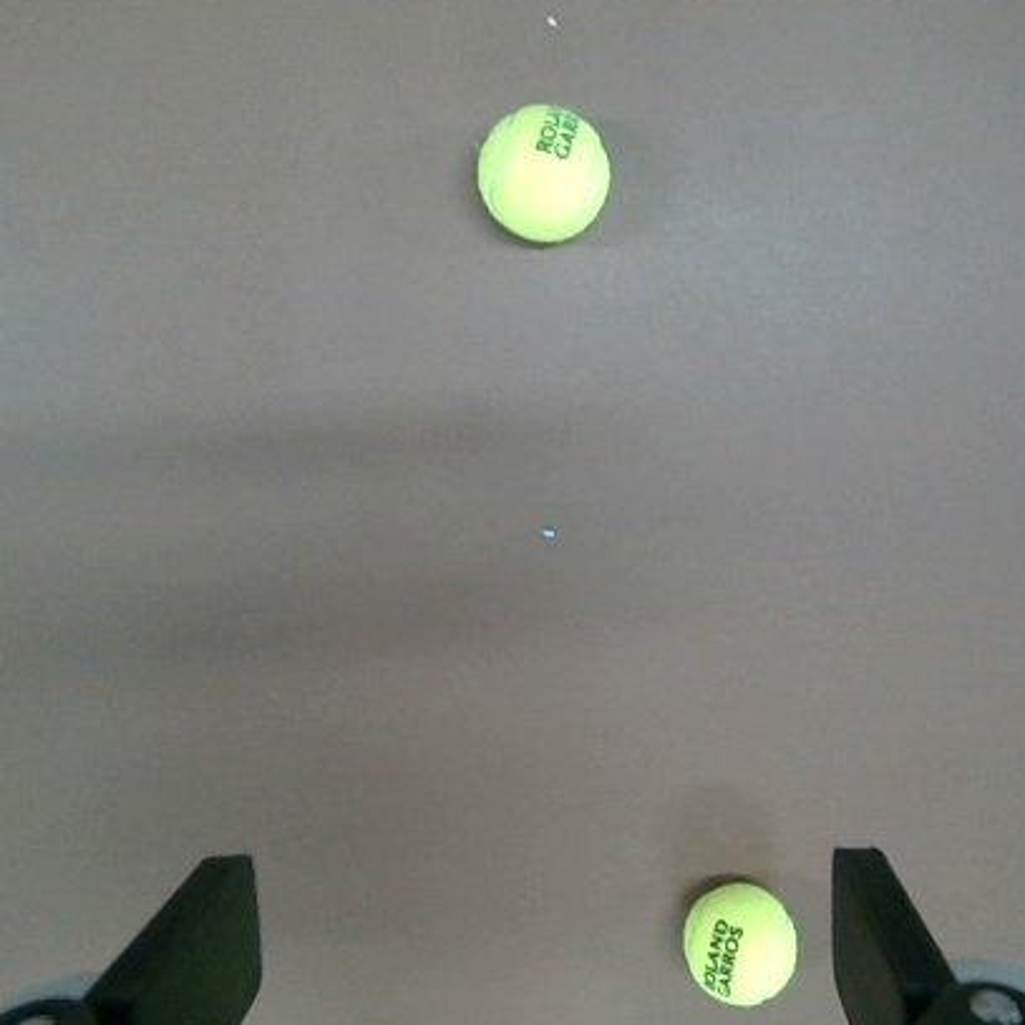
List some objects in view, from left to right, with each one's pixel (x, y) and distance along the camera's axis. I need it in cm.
- yellow tennis ball: [542, 169]; 48.8 cm
- yellow tennis ball: [741, 945]; 56.7 cm

